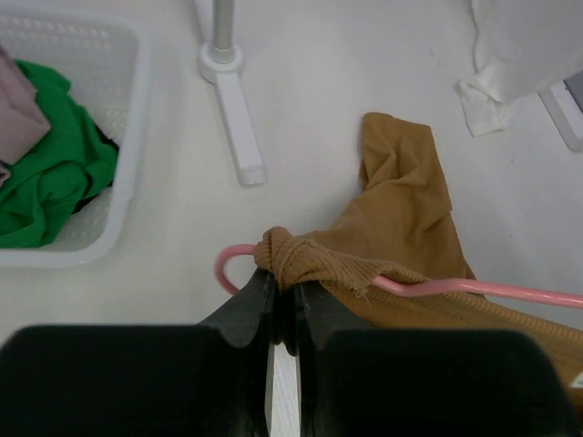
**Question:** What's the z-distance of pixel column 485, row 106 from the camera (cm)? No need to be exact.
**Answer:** The depth is 54 cm.

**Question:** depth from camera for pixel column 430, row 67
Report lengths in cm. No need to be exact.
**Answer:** It's 56 cm away.

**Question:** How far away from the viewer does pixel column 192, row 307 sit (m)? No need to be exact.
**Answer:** Maybe 0.38 m.

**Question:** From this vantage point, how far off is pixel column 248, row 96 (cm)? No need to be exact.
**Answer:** About 48 cm from the camera.

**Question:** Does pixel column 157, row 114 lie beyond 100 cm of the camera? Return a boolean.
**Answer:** false

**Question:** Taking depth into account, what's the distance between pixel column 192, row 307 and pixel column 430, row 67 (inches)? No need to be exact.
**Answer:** 20 in or so.

